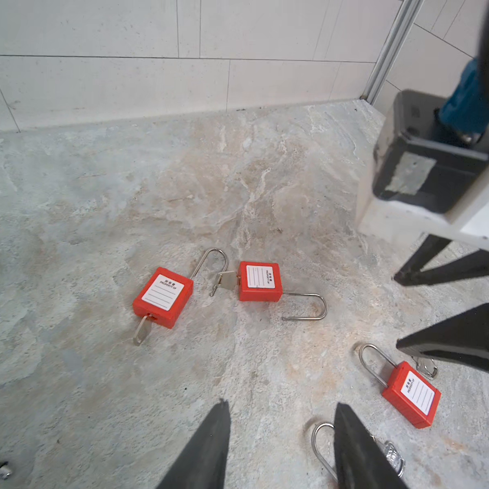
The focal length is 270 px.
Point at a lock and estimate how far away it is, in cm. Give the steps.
Position in the image: (410, 393)
Opposite edges: (384, 397), (413, 367)
Size in pixels = √((413 − 384)² + (397 − 367)²) = 42 px
True size ≈ 4.3 cm
Distance from the camera = focal length × true size / size in pixels = 270 × 4.3 / 42 = 27.6 cm
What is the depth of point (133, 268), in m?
0.292
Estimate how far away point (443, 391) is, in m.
0.306
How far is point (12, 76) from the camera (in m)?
0.347
